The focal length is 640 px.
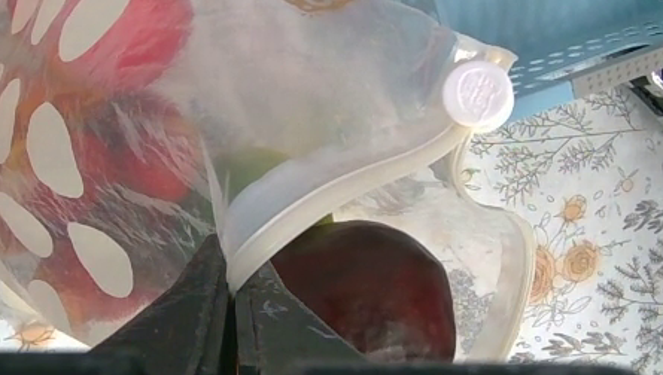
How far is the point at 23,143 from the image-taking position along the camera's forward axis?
19.4 centimetres

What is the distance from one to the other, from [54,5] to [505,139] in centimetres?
31.7

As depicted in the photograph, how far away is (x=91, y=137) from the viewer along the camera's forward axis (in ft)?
0.550

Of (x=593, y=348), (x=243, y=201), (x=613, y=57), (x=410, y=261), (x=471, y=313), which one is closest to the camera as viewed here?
(x=243, y=201)

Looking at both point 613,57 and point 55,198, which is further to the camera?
point 613,57

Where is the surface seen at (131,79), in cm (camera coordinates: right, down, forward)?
(-5.1, -2.8, 15.8)

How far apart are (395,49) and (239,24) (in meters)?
0.037

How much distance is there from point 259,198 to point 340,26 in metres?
0.049

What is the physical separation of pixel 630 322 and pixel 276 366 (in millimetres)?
488

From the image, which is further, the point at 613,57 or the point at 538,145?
the point at 538,145

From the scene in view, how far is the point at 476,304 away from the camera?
0.270m

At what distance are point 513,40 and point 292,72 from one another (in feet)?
1.048

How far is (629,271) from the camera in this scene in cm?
49.5

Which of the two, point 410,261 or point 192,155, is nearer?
point 192,155

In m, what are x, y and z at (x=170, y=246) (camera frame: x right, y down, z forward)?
(-0.039, 0.014, 0.151)

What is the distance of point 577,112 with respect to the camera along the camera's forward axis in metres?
0.458

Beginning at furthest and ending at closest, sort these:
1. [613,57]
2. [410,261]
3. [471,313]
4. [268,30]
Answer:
[613,57]
[471,313]
[410,261]
[268,30]

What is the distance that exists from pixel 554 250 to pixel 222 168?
0.377 m

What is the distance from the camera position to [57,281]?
194 mm

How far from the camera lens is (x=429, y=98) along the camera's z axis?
142mm

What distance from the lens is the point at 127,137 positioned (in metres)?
0.157

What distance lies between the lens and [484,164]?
1.427ft

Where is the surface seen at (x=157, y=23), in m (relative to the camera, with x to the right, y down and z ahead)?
(-0.045, -0.043, 0.160)
